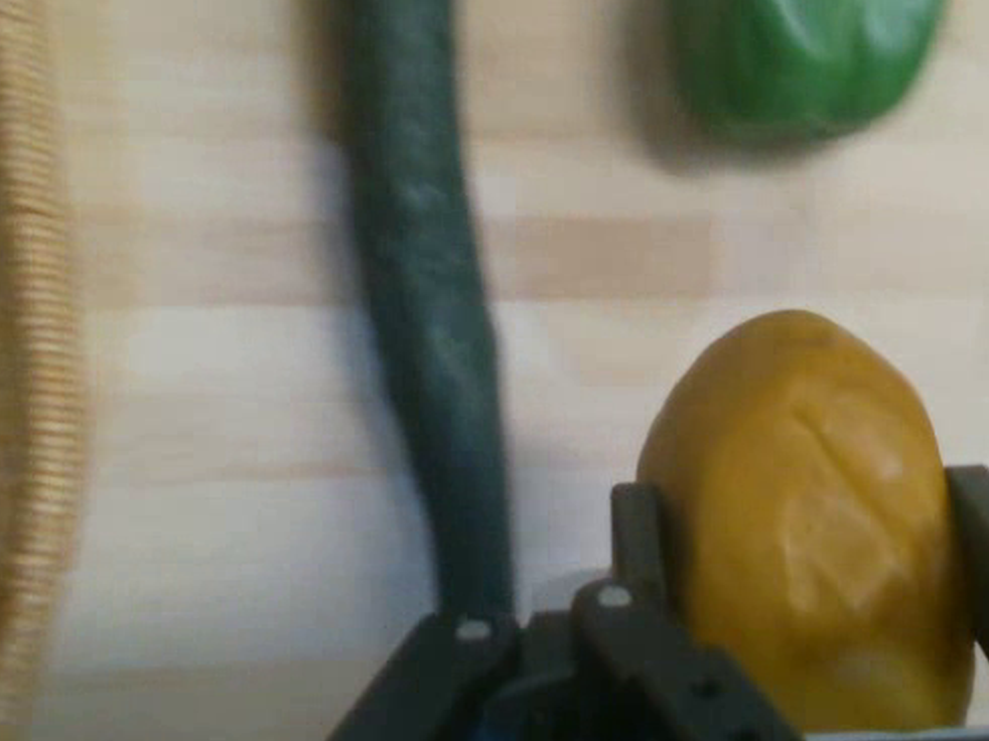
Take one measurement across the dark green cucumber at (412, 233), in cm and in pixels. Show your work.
Real span ≈ 2.9 cm
Edge pixels: (357, 239), (471, 227)
Span in pixels = √((471 - 357)² + (239 - 227)²) = 115 px
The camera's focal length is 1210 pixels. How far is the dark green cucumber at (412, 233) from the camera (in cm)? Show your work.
Depth = focal length · real span / span in pixels = 1210 · 2.9 / 115 = 30.5 cm
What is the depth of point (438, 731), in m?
0.115
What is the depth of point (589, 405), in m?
0.337
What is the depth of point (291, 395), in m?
0.324
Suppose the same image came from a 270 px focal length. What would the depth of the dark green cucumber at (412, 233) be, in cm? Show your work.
Depth = focal length · real span / span in pixels = 270 · 2.9 / 115 = 6.8 cm
